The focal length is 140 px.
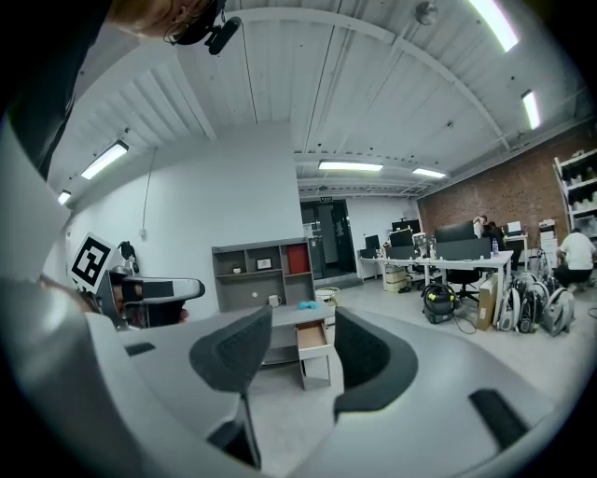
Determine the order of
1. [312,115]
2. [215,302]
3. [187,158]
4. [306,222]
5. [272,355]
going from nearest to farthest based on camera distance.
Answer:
[272,355]
[215,302]
[187,158]
[312,115]
[306,222]

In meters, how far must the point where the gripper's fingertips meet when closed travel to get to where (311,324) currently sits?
1.078

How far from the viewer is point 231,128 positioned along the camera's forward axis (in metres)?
1.515

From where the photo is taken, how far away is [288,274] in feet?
4.341

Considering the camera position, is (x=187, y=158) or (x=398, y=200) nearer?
(x=187, y=158)

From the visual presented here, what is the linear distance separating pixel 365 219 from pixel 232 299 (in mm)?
4279

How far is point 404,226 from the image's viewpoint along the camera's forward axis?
4.005 m

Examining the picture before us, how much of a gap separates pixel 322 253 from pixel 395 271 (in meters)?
2.106

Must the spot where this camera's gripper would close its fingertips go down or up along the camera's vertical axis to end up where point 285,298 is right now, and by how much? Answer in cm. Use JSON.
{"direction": "down", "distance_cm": 48.9}

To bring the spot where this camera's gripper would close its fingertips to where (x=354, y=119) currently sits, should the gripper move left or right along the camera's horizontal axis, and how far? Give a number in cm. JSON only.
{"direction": "right", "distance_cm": 79.9}

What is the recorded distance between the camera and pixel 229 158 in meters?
1.455

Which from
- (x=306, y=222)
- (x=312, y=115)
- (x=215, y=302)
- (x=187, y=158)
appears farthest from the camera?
(x=306, y=222)

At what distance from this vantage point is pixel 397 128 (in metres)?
1.704

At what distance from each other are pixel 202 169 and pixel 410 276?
4.886m

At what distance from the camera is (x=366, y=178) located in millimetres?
3242

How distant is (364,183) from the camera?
10.954 ft

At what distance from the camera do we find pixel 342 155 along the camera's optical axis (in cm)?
247.0

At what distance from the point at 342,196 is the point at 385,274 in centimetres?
266.2

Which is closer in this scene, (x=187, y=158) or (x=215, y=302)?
(x=215, y=302)

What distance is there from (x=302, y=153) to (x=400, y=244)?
253.9cm

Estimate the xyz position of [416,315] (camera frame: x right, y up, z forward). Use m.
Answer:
(1.746, -1.158, 1.618)

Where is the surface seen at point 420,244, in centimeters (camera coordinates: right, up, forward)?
(207.8, -10.0, 202.7)

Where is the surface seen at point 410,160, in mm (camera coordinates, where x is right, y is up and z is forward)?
(2575, 1832, 2553)

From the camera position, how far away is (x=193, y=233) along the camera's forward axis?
1.306 meters

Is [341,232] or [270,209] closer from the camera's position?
[270,209]

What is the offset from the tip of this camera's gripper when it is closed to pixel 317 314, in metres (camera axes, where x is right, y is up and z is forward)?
(0.130, -0.503, 0.853)

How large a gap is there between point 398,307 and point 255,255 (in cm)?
248.8
